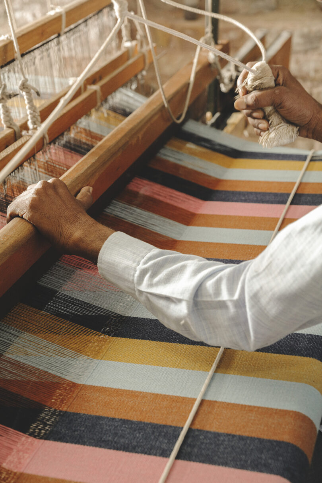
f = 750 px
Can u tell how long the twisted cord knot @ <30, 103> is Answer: 0.10m.
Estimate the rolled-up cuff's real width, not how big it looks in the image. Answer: 0.07m.
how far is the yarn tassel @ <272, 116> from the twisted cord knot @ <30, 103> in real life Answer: 0.49m.
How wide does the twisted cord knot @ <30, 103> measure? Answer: 0.03m.
